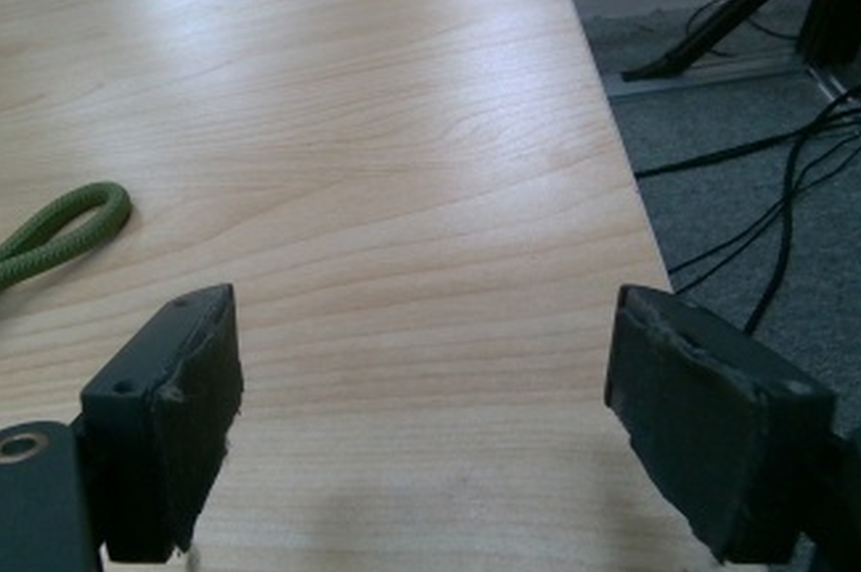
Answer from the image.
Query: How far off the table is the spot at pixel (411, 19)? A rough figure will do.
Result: 0.00 metres
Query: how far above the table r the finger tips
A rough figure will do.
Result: 0.03 metres
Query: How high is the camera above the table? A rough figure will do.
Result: 0.12 metres
